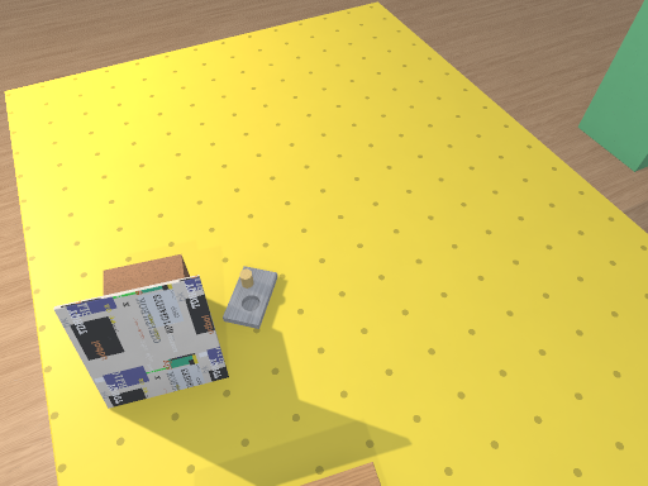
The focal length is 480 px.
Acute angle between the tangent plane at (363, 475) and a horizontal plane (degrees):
0
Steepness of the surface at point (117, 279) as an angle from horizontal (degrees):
0
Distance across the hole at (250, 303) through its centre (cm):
2.1
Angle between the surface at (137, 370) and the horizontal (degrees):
73
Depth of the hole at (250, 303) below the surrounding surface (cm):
0.8
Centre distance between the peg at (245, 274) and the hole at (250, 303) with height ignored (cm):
2.7
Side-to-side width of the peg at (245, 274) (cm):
1.4
